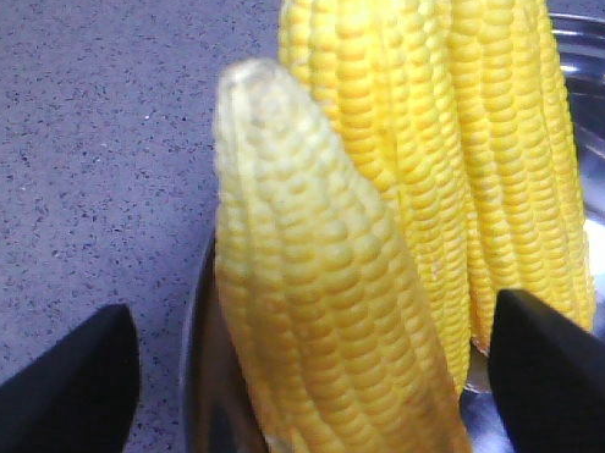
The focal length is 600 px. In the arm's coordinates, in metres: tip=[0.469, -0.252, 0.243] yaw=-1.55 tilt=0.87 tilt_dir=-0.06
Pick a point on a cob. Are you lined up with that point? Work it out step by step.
Cob: at (323, 300)
Going straight down, the gripper lands at: (312, 334)
Gap right in the image ≈ 0.002 m
Gap up in the image ≈ 0.004 m
Image right, in the arm's axes = (cos(yaw), sin(yaw)) = (cos(-1.55), sin(-1.55)) = (0.021, -1.000)
Image up, in the arm's axes = (-sin(yaw), cos(yaw)) = (1.000, 0.021)
Move = gap right × image right + gap up × image up = 0.002 × (0.021, -1.000) + 0.004 × (1.000, 0.021) = (0.004, -0.002) m
Target = tip + move = (0.469, -0.252) + (0.004, -0.002) = (0.473, -0.254) m
Distance to move = √(0.004² + (-0.002)²) = 0.004 m
Lined up (within 0.02 m)? 0.004 < 0.02, so yes
